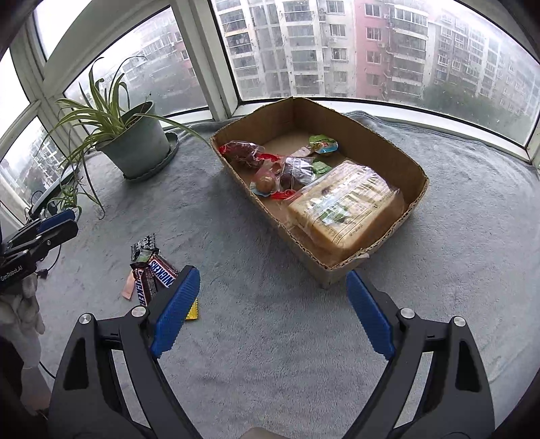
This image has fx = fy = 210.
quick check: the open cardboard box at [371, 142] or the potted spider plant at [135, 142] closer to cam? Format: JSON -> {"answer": "open cardboard box"}
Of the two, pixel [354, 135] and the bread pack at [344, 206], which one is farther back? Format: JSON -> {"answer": "pixel [354, 135]"}
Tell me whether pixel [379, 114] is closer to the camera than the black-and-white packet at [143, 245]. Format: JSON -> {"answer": false}
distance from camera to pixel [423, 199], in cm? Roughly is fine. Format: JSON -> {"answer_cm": 23}
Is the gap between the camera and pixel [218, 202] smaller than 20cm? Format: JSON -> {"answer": false}
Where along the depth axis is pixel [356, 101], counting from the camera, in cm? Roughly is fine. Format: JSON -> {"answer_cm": 35}
